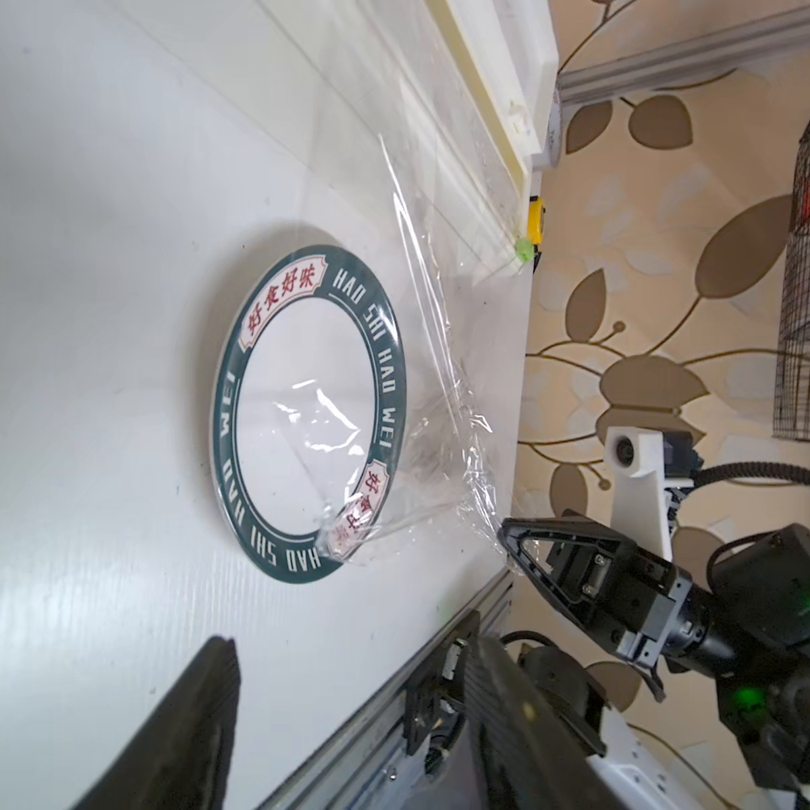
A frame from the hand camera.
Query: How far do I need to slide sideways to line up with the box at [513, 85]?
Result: Right by 107 millimeters.
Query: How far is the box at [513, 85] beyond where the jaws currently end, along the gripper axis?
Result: 298 millimeters.
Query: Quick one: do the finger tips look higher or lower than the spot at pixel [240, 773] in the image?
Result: Higher.
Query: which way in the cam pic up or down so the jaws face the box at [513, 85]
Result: Up.
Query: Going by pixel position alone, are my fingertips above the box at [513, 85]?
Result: No.
